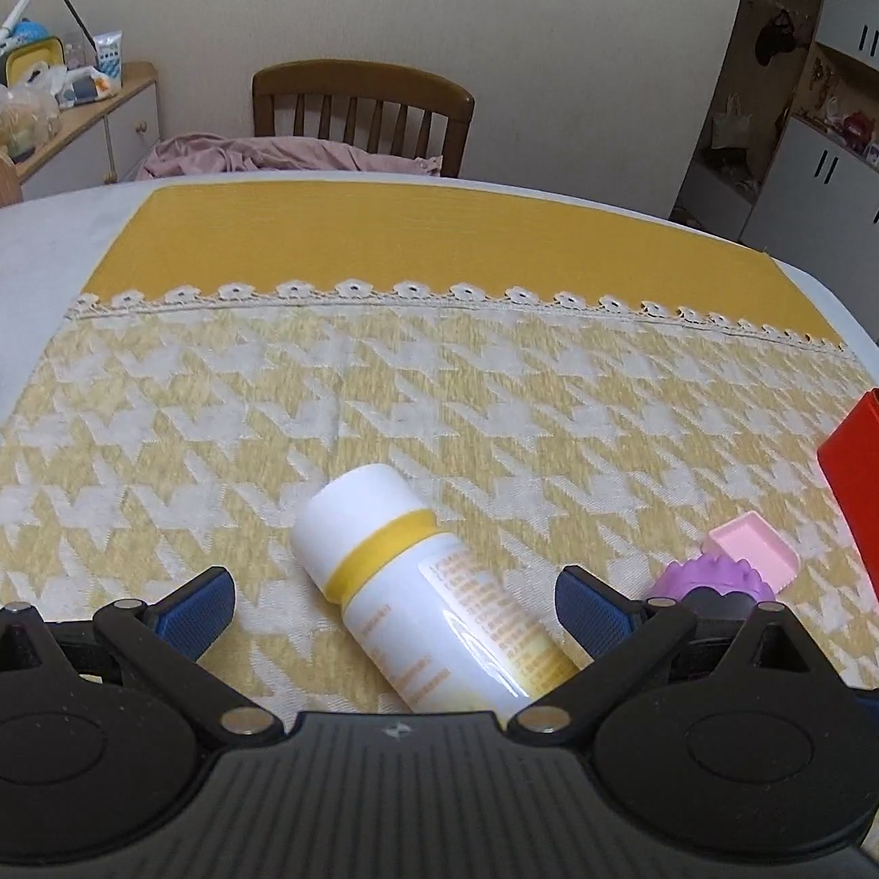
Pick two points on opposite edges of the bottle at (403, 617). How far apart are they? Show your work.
Actual size ≈ 4.3 cm
Edges: (364, 651), (475, 557)
Size in pixels = √((475 - 364)² + (651 - 557)²) = 145 px
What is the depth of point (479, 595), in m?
0.135
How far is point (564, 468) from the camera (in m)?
0.224
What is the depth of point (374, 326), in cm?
26.9
